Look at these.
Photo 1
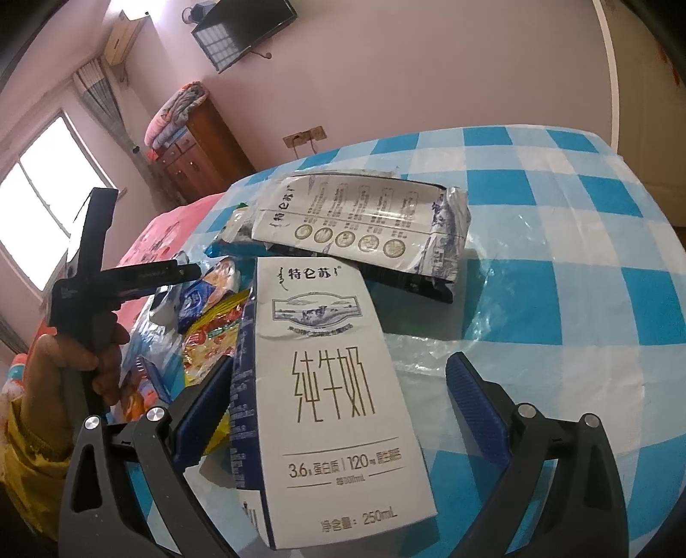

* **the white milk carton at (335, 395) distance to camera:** 9 cm
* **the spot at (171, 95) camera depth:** 151 cm
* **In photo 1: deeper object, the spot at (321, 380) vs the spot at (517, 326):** the spot at (517, 326)
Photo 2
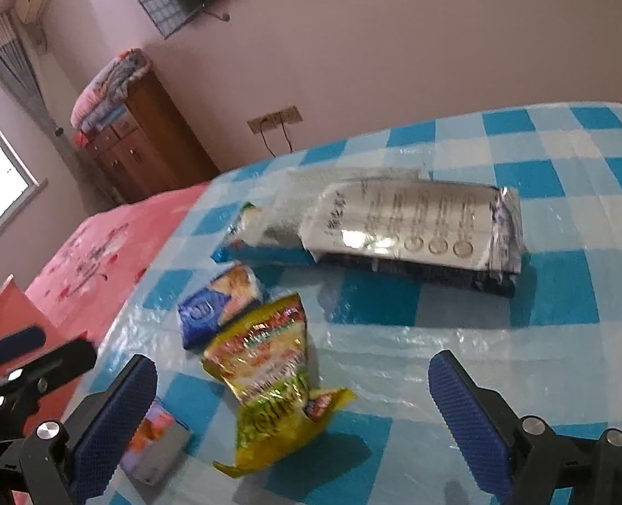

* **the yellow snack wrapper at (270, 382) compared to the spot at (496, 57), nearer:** the yellow snack wrapper at (270, 382)
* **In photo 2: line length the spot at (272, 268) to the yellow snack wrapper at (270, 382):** 14 cm
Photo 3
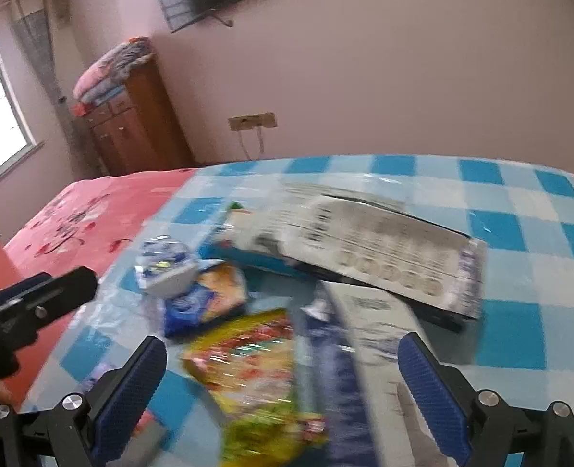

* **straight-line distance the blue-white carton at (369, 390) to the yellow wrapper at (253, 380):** 7 cm
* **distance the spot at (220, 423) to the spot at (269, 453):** 6 cm
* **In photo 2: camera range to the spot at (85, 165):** 229 cm
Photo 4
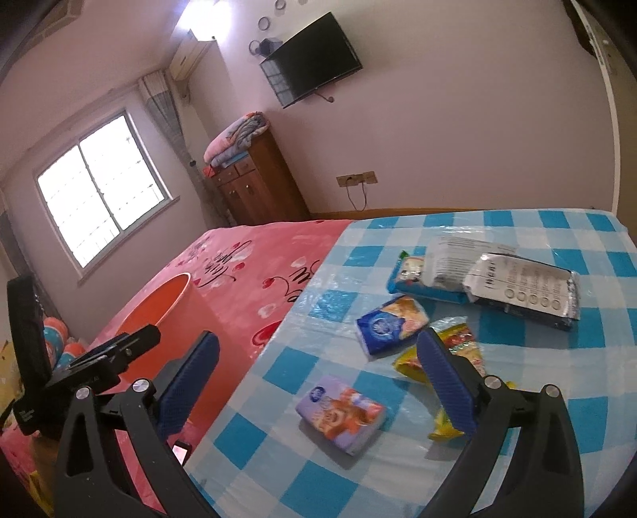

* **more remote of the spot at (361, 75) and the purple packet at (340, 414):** the spot at (361, 75)
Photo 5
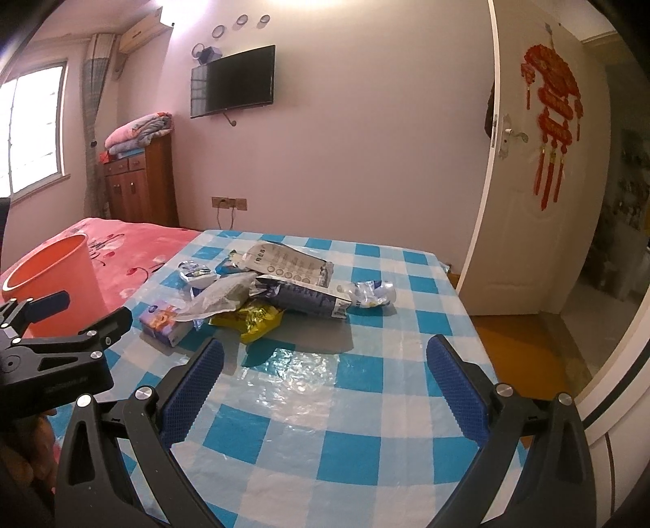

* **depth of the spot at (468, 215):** 135 cm
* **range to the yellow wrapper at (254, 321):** 30 cm
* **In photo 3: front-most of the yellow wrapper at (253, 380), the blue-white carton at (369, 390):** the blue-white carton
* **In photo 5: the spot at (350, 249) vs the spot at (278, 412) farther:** the spot at (350, 249)
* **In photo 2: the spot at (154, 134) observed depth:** 181 cm
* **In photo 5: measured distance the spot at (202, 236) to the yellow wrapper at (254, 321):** 39 cm
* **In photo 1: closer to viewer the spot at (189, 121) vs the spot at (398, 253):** the spot at (398, 253)
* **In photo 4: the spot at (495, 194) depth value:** 112 cm
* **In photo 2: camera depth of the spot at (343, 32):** 118 cm
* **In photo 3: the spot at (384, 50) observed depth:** 106 cm
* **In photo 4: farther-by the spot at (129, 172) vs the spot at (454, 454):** 191 cm
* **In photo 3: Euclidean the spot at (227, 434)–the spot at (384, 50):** 138 cm
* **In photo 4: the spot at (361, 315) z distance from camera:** 31 cm
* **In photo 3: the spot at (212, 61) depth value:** 150 cm
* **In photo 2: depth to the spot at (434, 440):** 14 cm
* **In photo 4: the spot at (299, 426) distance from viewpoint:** 21 cm
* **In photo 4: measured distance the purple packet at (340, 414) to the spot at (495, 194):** 147 cm
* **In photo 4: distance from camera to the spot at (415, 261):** 30 cm
